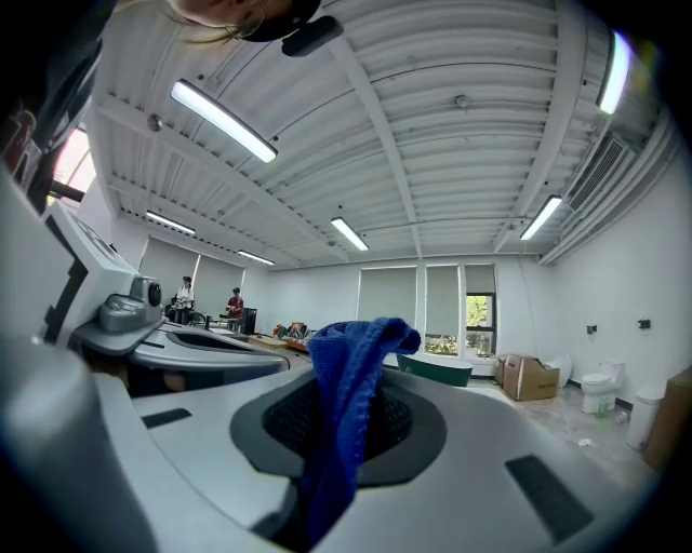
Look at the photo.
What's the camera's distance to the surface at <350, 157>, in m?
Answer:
1.644 m
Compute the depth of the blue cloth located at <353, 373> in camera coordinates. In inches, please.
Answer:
2.8 in
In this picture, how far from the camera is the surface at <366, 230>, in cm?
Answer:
309.6 cm
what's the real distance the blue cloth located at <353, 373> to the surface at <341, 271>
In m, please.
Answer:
4.587 m
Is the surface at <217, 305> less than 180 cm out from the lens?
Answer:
No
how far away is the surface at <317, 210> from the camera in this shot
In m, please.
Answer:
2.704 m
